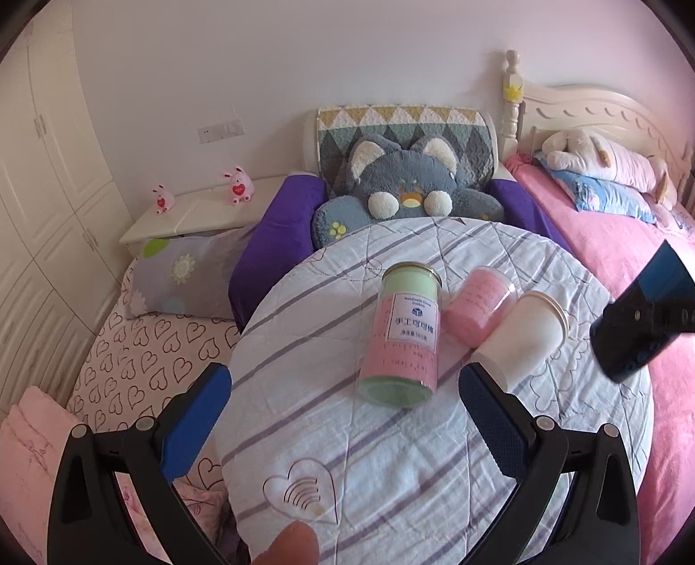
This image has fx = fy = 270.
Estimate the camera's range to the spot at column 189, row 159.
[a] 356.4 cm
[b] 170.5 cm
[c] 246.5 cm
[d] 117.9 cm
d

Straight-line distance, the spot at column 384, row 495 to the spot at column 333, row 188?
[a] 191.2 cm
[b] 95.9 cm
b

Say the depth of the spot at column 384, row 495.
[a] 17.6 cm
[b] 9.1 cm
a

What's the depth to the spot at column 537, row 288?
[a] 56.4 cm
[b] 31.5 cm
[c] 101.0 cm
b

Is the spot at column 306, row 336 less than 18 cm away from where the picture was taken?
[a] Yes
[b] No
b

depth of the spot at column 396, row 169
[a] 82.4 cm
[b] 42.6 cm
a

